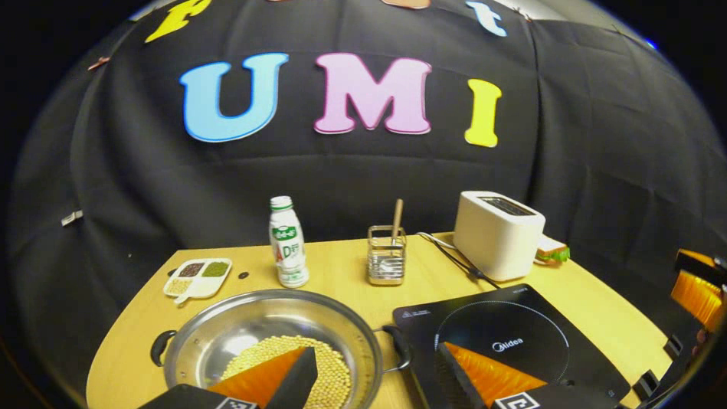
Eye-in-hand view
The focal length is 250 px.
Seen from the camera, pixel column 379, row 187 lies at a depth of 80.9 cm.
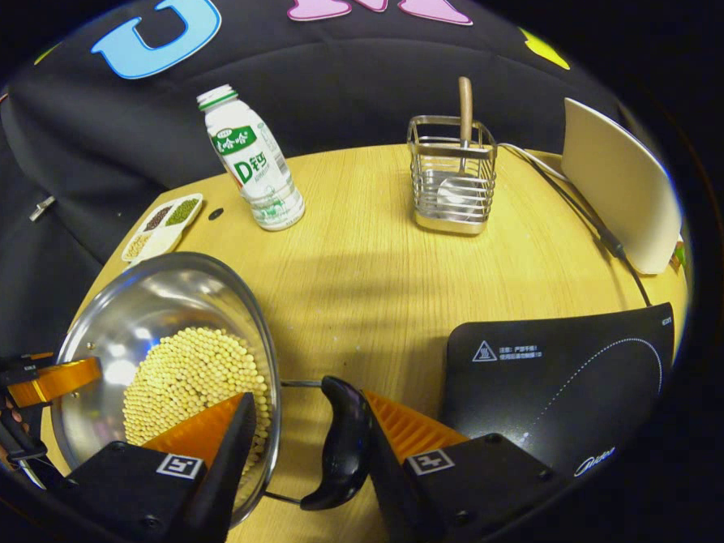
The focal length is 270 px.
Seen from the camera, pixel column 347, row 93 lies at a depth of 42.4 cm.
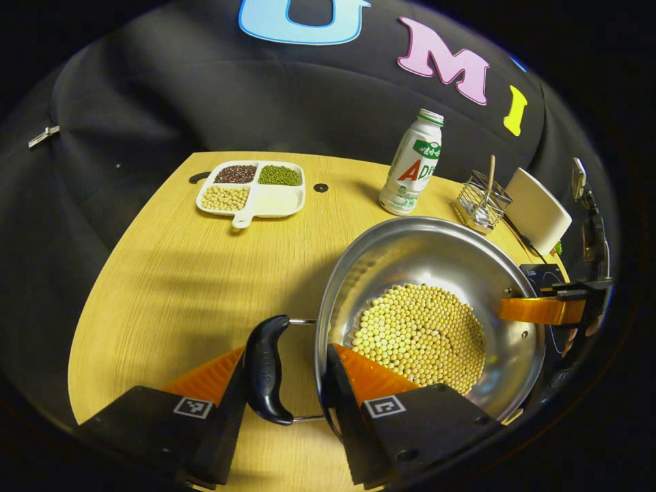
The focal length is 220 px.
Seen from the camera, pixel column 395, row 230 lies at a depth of 21.3 cm.
